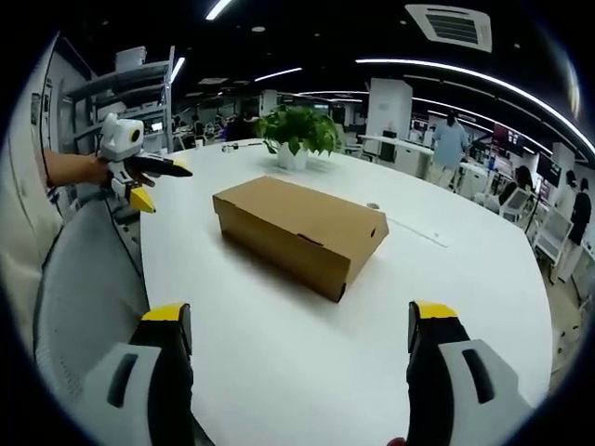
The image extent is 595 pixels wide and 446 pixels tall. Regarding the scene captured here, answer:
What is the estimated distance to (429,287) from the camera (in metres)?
0.283

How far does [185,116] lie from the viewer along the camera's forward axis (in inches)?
198.95

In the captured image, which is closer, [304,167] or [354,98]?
[304,167]

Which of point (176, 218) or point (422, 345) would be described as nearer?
point (422, 345)

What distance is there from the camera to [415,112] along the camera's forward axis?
15.984ft

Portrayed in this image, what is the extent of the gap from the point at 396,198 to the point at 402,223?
184 mm

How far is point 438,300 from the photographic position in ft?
0.835

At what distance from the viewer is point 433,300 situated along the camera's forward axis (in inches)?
10.08

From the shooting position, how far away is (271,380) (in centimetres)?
16.4

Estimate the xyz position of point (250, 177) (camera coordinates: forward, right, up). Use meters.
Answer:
(0.745, -0.189, 0.164)

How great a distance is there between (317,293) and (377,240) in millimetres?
129

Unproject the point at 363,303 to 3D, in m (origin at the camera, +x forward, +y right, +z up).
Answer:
(0.266, 0.099, -0.127)

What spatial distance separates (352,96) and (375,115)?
3.609ft

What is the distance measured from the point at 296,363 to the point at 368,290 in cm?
16.5

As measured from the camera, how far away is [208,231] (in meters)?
0.416

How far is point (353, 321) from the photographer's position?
238 millimetres

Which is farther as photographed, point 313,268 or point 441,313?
point 313,268

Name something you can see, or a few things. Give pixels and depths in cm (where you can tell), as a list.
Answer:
- grey chair (84, 296)
- potted green plant (297, 130): 72.2 cm
